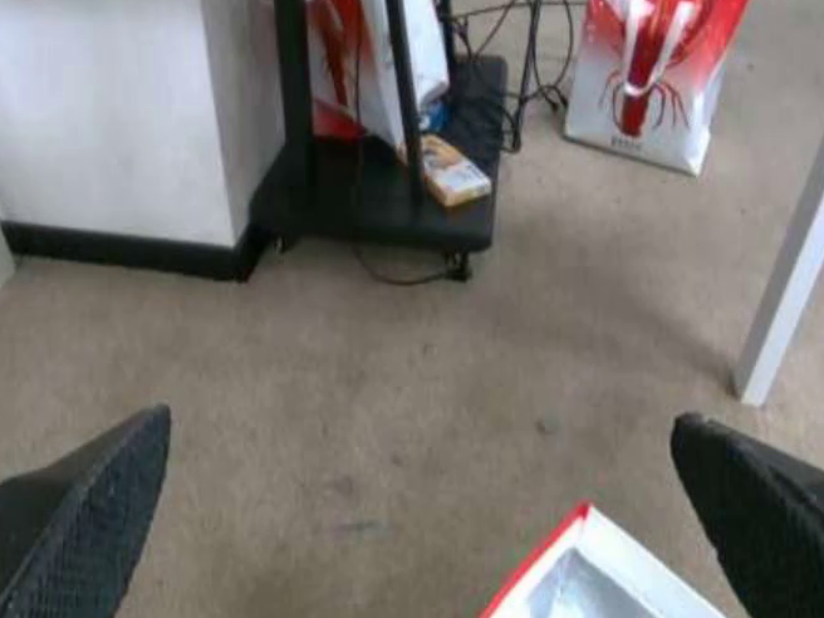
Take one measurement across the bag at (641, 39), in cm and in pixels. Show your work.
True span ≈ 25.6 cm
Opposite edges: (585, 24), (723, 63)
Span in pixels = √((723 - 585)² + (63 - 24)²) = 143 px
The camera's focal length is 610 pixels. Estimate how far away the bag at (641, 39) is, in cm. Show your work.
Distance = focal length × true span / span in pixels = 610 × 25.6 / 143 = 109.2 cm
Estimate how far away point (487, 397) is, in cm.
83.3
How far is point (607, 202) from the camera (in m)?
1.15
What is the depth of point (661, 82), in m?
1.14
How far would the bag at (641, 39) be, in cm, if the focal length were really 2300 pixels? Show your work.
Distance = focal length × true span / span in pixels = 2300 × 25.6 / 143 = 411.7 cm
